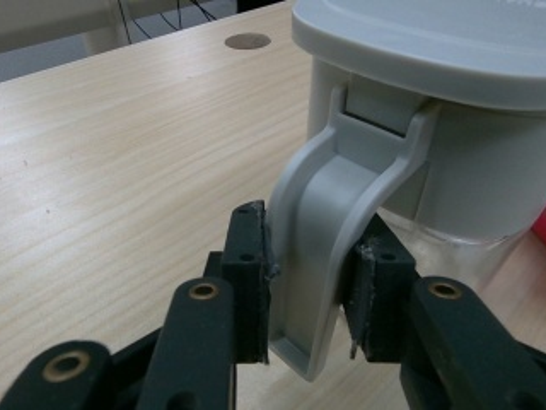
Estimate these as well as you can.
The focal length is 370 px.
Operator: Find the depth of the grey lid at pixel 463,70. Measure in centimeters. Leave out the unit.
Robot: 5.9
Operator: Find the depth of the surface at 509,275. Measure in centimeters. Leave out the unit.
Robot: 17.0
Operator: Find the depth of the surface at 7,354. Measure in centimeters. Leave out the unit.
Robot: 14.4
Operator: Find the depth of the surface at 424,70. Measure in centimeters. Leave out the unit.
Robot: 6.2
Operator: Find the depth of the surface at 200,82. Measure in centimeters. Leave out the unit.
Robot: 31.9
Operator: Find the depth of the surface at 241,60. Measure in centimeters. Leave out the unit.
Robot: 35.4
